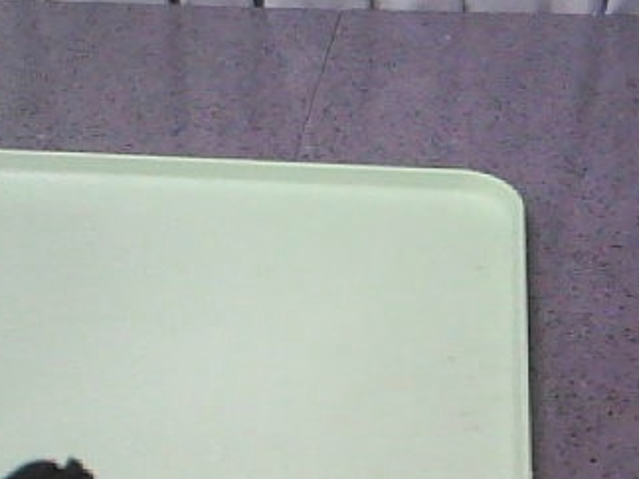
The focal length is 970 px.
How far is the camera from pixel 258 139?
0.568 metres

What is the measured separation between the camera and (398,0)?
0.717 meters

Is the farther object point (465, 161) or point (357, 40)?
point (357, 40)

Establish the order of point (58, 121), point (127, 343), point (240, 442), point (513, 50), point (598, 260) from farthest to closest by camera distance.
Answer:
point (513, 50)
point (58, 121)
point (598, 260)
point (127, 343)
point (240, 442)

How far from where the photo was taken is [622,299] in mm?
442

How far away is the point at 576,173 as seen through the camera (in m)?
0.528

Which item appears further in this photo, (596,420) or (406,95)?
(406,95)

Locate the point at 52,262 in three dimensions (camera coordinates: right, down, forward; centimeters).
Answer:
(-12.7, 1.1, 47.3)

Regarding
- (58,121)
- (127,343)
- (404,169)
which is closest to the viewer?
(127,343)

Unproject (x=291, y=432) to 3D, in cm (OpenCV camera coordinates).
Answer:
(-1.1, 7.6, 38.5)

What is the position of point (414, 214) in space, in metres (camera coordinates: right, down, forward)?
(0.049, -0.013, 0.497)

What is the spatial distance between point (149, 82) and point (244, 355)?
0.893ft

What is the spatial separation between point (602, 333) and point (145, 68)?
362 mm

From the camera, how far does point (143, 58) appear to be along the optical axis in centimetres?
66.3

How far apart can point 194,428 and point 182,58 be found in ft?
1.112

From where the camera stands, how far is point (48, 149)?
0.569 metres

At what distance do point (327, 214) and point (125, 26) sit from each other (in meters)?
0.286

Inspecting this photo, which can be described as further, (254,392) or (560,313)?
(560,313)

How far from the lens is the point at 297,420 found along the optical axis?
1.277 feet

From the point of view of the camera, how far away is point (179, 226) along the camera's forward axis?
49.0cm

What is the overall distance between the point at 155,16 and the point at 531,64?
0.897 feet

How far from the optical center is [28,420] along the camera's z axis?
1.290 ft

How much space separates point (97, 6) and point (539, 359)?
0.466 meters
